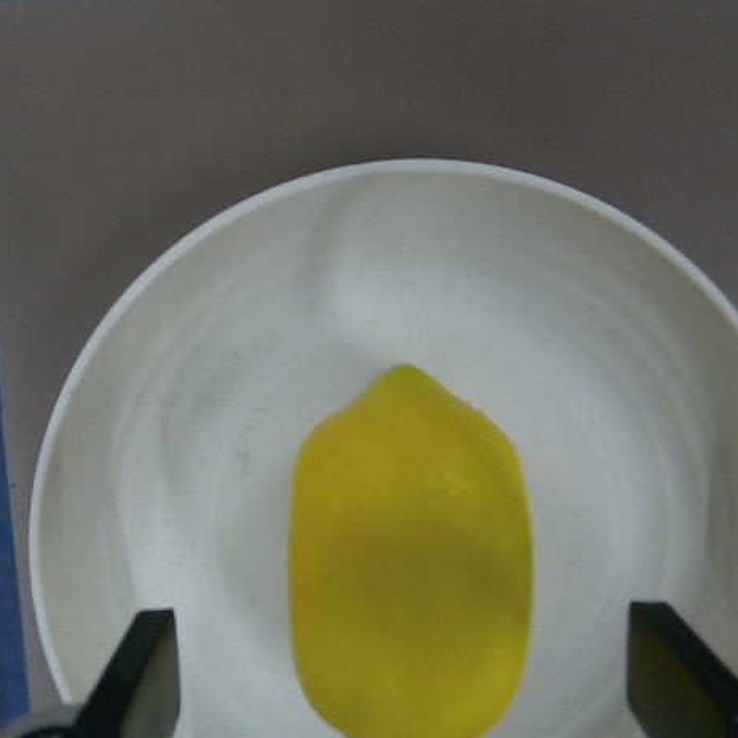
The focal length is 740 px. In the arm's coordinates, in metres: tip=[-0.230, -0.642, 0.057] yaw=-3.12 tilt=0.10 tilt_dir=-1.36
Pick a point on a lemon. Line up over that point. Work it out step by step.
Lemon: at (408, 515)
Going straight down, the gripper lands at: (397, 622)
Error right in the image ≈ 0.003 m
Error up in the image ≈ 0.025 m
Image right, in the arm's axes = (cos(yaw), sin(yaw)) = (cos(-3.12), sin(-3.12)) = (-1.000, -0.022)
Image up, in the arm's axes = (-sin(yaw), cos(yaw)) = (0.022, -1.000)
Move = error right · image right + error up · image up = 0.003 · (-1.000, -0.022) + 0.025 · (0.022, -1.000) = (-0.002, -0.025) m
Goal = tip + move = (-0.230, -0.642) + (-0.002, -0.025) = (-0.232, -0.667) m
Length of the move = √((-0.002)² + (-0.025)²) = 0.025 m
Lined up to begin with (within 0.02 m)? 0.025 ≥ 0.02, so no
